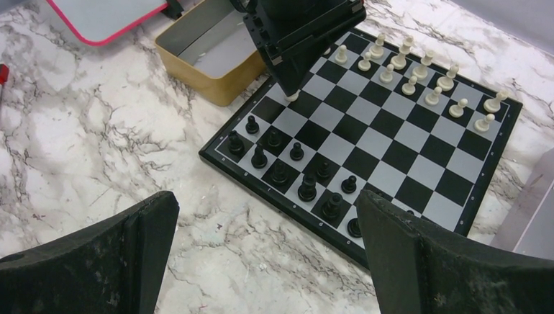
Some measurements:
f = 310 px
The picture puts the desk located at (78, 163) at a depth of 36.8 centimetres.
The spot at pixel (262, 249) has a depth from the camera of 31.9 centimetres.
By my estimate, the spot at pixel (162, 222) is 13.1 centimetres from the camera.
The picture puts the spot at pixel (6, 111) at a depth of 40.6 centimetres.
The picture puts the spot at pixel (119, 150) at a depth of 37.5 centimetres.
